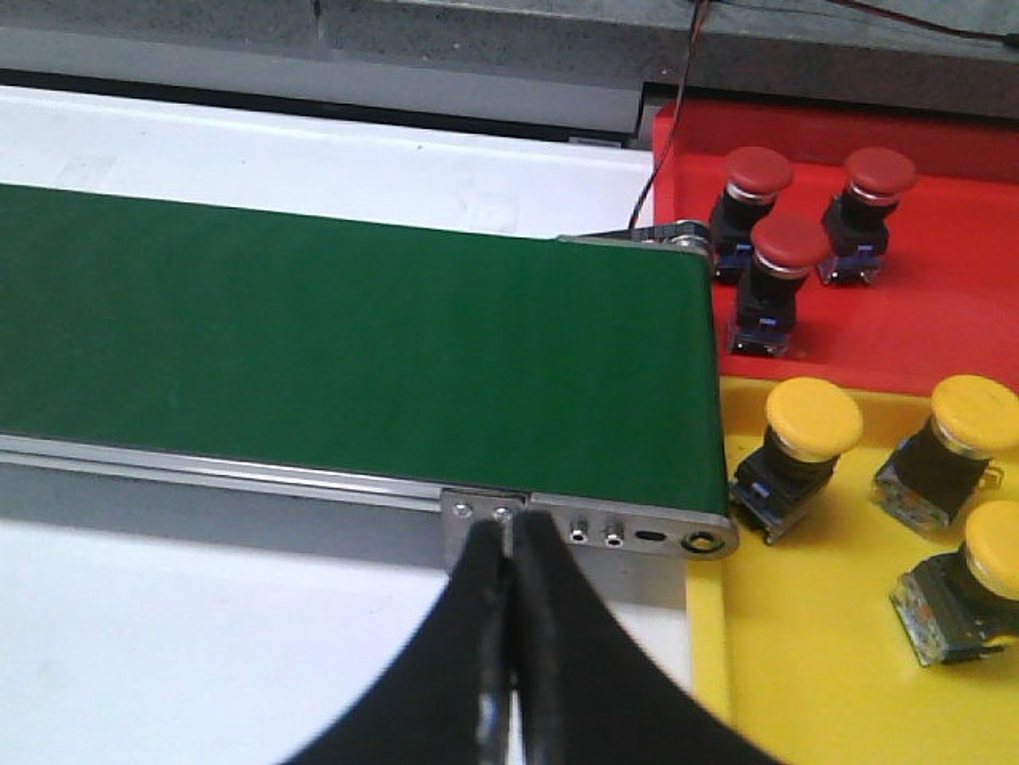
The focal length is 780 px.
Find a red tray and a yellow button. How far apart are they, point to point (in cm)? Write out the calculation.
Red tray: at (940, 314), depth ≈ 46.1 cm
Yellow button: at (812, 413), depth ≈ 31.5 cm
Gap in the image plane ≈ 13.9 cm
Depth gap = 46.1 - 31.5 = 14.6 cm
Distance = √(gap in the image plane² + depth gap²) = √(13.9² + 14.6²) = 20.2 cm
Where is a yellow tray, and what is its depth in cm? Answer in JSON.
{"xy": [804, 660], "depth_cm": 32.7}
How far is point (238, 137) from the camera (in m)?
0.568
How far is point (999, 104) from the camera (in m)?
0.500
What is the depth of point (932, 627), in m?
0.315
